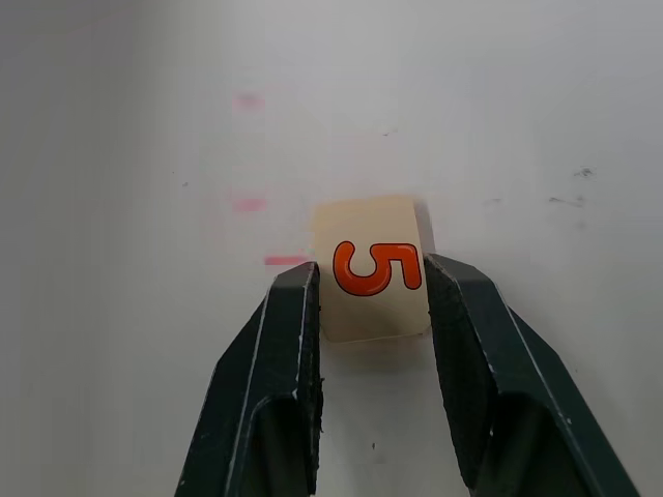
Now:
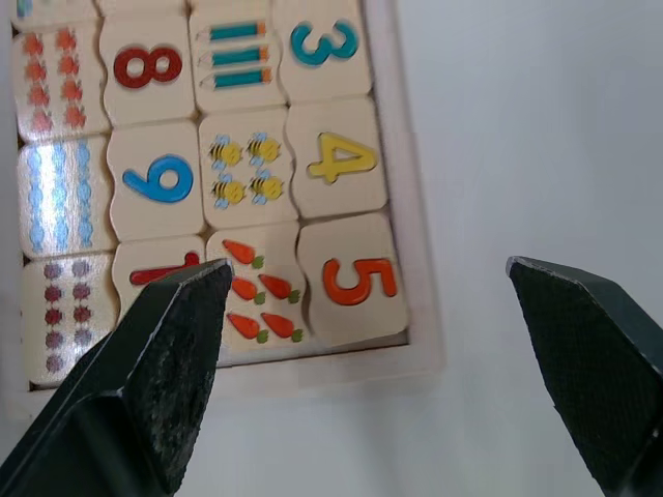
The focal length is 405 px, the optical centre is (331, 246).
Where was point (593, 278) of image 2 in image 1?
on the gripper
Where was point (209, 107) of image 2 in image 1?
out of view
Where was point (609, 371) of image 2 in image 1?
on the gripper
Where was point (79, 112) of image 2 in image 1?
out of view
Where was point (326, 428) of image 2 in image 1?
out of view
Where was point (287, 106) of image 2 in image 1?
out of view
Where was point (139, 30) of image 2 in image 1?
out of view
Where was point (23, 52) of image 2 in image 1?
out of view
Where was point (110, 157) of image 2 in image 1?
out of view
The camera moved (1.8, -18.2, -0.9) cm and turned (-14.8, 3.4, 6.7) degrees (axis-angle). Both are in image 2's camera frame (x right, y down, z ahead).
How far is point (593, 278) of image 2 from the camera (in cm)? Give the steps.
Match in image 1: it moves with the camera, so can't triangulate
Estimated depth ≈ 7.7 cm
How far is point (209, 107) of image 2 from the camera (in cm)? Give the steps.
Match in image 1: out of view, so can't triangulate
Estimated depth ≈ 12.2 cm
